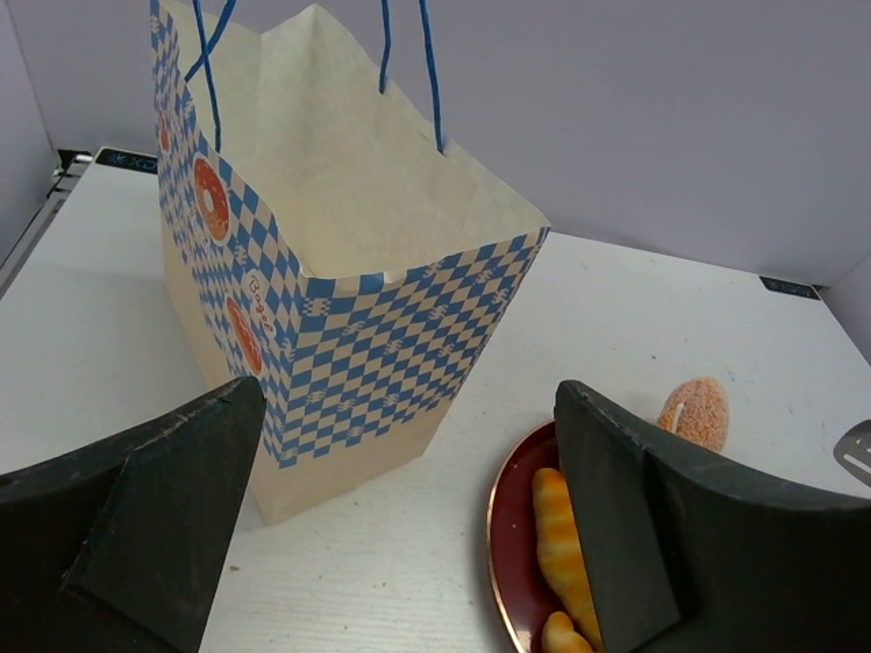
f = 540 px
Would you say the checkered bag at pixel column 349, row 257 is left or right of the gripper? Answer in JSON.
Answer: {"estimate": "left"}
